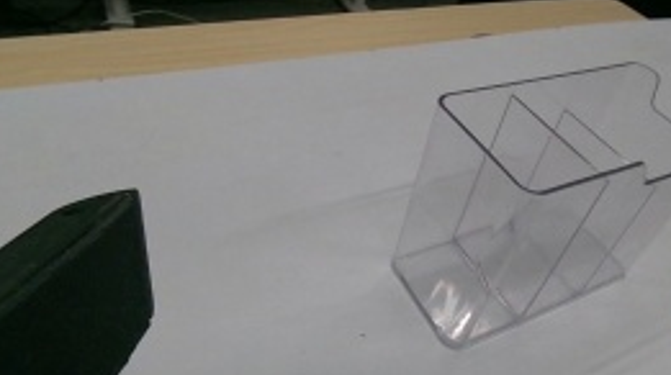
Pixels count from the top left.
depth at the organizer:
203 mm
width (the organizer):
151 mm
